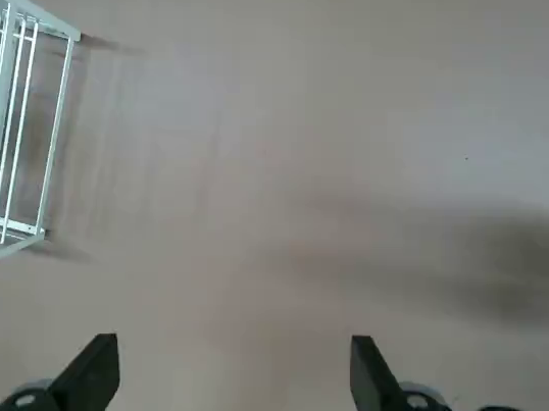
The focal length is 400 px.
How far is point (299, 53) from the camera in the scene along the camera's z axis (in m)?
0.570

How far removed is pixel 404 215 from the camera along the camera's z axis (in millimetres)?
608

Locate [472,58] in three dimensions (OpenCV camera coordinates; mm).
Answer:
(283, -210, 577)

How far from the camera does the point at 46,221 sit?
596 mm

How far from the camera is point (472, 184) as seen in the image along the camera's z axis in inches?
23.77

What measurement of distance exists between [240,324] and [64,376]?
540 mm

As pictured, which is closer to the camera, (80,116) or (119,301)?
(80,116)

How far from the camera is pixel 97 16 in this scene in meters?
0.555

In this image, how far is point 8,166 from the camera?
0.581 m

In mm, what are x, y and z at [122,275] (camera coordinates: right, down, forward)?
(-239, 111, 611)

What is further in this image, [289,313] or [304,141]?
[289,313]

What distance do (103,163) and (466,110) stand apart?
54.2cm

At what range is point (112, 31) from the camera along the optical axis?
1.833 feet

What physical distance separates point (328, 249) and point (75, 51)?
474 millimetres

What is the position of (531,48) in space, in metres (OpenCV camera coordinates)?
(0.364, -0.223, 0.577)

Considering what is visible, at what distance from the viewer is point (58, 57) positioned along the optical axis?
561 mm

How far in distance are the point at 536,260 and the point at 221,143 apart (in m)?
0.515

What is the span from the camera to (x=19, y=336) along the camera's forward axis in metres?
0.621

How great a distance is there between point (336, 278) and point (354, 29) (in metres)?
0.369

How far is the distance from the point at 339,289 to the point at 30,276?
490 millimetres
